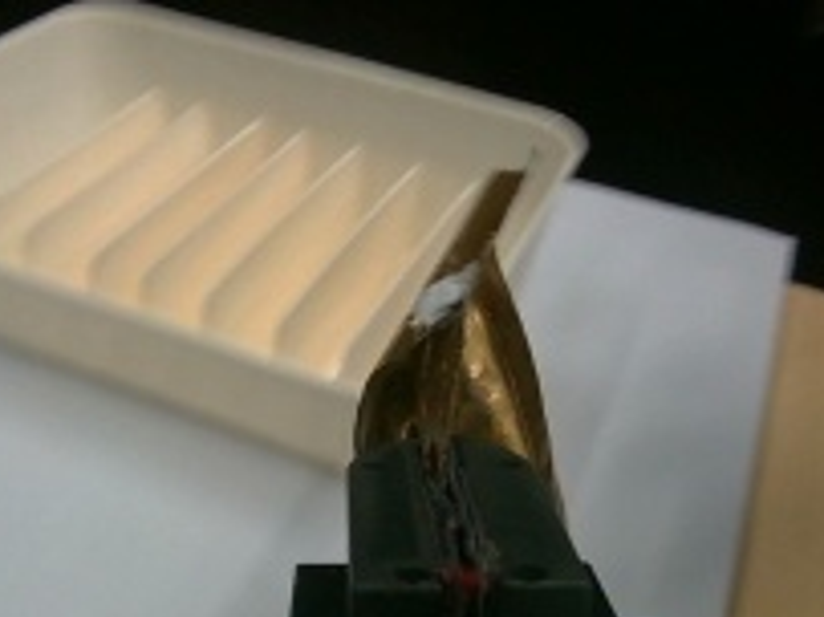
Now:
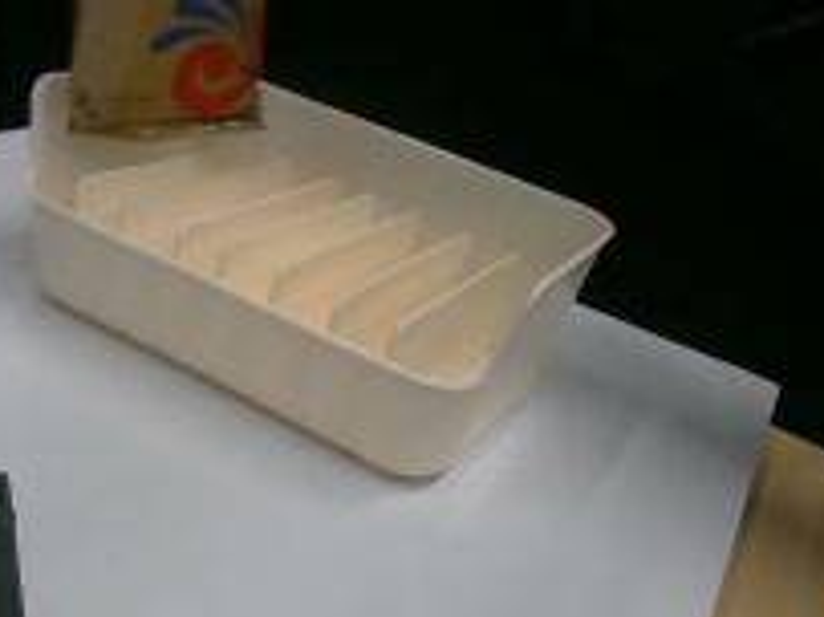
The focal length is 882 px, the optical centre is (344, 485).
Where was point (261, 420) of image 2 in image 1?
[227, 439]
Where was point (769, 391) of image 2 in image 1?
[784, 246]
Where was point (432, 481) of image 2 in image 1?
hidden
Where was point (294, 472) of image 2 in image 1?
[270, 502]
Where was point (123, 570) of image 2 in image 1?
out of view
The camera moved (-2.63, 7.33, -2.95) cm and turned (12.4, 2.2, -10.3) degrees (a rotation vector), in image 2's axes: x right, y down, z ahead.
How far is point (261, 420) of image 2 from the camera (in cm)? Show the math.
In image 1: (227, 439)
Lens distortion: small
With the camera's turn undone = (227, 439) rotated by (-12.4, -2.2, 10.3) degrees = (184, 607)
Disparity in y = 607 − 420 = 187 px
Pixels from centre = 607 − 485 = 122 px
Depth = (focal length × move down − pixels from centre × move ahead) ÷ disparity = (882 × 7.33 − 122 × (-2.95)) ÷ 187 = (6465.06 − (-359.9)) ÷ 187 = 6824.96 ÷ 187 = 36.5 cm
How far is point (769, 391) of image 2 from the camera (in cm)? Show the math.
In image 1: (784, 246)
Lens distortion: small
With the camera's turn undone = (784, 246) rotated by (-12.4, -2.2, 10.3) degrees = (750, 519)
Disparity in y = 519 − 391 = 128 px
Pixels from centre = 519 − 485 = 34 px
Depth = (focal length × move down − pixels from centre × move ahead) ÷ disparity = (882 × 7.33 − 34 × (-2.95)) ÷ 128 = (6465.06 − (-100.3)) ÷ 128 = 6565.36 ÷ 128 = 51.3 cm
